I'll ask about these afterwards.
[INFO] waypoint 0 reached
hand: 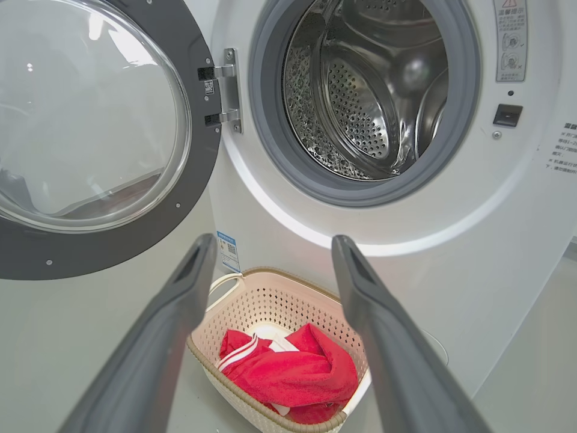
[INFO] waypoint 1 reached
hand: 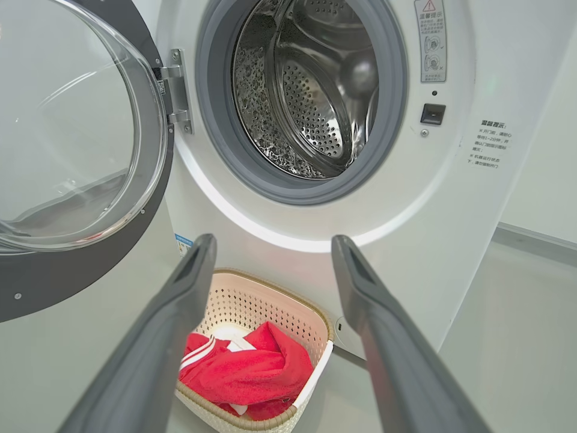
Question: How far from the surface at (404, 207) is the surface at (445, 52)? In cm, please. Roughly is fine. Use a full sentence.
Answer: The straight-line distance between the surface at (445, 52) and the surface at (404, 207) is 17 centimeters.

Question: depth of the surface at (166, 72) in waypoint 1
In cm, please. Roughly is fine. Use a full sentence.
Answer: Relative to the camera, the surface at (166, 72) in waypoint 1 sits at a depth of 46 centimeters.

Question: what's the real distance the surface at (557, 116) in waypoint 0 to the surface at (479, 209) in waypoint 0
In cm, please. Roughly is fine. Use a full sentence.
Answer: The Euclidean distance from the surface at (557, 116) in waypoint 0 to the surface at (479, 209) in waypoint 0 measures 12 centimeters.

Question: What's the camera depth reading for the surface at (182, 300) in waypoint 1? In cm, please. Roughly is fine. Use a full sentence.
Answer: From the lens, the surface at (182, 300) in waypoint 1 is about 7 centimeters away.

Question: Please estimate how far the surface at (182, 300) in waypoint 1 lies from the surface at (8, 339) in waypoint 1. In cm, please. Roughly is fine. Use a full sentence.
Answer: Measured in 3D, the distance from the surface at (182, 300) in waypoint 1 to the surface at (8, 339) in waypoint 1 is 77 centimeters.

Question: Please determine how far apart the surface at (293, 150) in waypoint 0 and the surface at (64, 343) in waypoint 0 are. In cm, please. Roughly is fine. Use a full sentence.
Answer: The surface at (293, 150) in waypoint 0 and the surface at (64, 343) in waypoint 0 sit about 61 centimeters from each other.

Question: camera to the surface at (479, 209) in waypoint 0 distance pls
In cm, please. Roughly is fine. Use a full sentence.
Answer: Seen from the camera, the surface at (479, 209) in waypoint 0 lies at a depth of 36 centimeters.

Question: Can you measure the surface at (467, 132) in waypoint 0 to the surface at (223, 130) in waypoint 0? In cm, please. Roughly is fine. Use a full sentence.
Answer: The real-world distance between the surface at (467, 132) in waypoint 0 and the surface at (223, 130) in waypoint 0 is approximately 38 centimeters.

